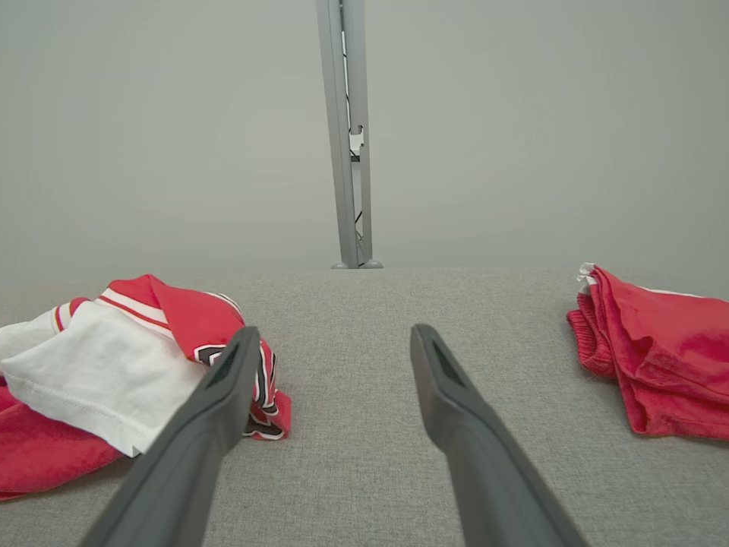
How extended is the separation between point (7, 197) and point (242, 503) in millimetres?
950

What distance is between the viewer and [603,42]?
0.617 metres

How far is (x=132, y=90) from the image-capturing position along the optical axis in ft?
2.164

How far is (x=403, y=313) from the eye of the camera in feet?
1.241

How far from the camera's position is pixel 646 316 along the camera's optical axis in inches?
11.42

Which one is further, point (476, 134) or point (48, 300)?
point (476, 134)

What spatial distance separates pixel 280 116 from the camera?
0.676 m

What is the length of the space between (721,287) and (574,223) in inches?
13.59

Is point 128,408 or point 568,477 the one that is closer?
point 128,408

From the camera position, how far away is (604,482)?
216mm

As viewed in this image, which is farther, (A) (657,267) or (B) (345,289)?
(A) (657,267)

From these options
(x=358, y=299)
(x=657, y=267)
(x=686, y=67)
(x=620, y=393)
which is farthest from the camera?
(x=657, y=267)

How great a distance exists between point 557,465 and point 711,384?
111 mm

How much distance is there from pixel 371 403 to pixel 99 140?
2.500ft

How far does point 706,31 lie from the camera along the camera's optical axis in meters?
0.600

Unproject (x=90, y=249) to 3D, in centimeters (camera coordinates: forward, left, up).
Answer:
(80.6, 62.5, 5.7)

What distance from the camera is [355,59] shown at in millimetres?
641

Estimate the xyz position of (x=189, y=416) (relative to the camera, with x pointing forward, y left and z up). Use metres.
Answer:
(0.071, 0.035, -0.029)

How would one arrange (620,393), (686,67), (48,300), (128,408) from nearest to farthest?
(128,408) → (620,393) → (48,300) → (686,67)

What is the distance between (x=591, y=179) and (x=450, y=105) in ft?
0.933

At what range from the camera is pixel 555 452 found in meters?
0.234

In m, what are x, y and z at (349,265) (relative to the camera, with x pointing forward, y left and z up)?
(0.806, 0.034, 0.017)

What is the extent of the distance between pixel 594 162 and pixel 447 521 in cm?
69.1
